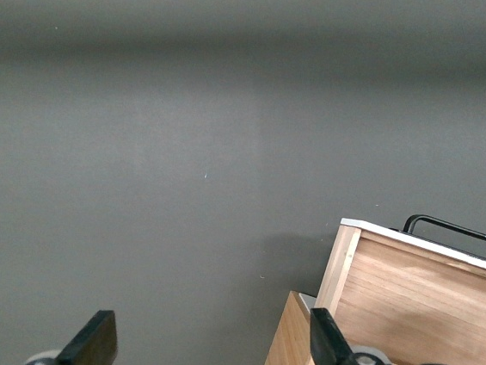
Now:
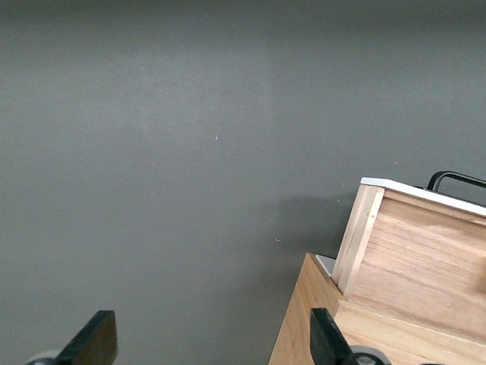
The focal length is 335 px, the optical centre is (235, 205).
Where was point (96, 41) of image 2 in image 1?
[97, 83]
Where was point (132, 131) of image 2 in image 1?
[125, 166]
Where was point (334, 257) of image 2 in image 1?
[315, 296]
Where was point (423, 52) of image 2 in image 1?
[400, 105]
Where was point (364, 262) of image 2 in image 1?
[343, 301]
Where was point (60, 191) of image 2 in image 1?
[51, 221]
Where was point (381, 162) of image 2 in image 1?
[363, 204]
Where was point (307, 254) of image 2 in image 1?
[290, 292]
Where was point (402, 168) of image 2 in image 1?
[383, 210]
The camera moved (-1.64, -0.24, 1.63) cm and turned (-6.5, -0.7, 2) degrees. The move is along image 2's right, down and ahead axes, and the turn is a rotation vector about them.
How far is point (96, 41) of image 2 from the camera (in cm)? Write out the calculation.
Same point in image 1: (97, 83)
Lens distortion: small
Corrected for the turn = (97, 83) rotated by (6.5, 0.7, -2) degrees = (90, 44)
Parallax in x = 90 - 96 = -6 px, too small to triangulate
Depth by eye ≈ 54.3 cm
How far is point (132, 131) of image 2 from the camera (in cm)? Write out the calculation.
Same point in image 1: (125, 166)
Lens distortion: small
Corrected for the turn = (125, 166) rotated by (6.5, 0.7, -2) degrees = (125, 131)
Parallax in x = 125 - 132 = -7 px, too small to triangulate
Depth by eye ≈ 56.3 cm
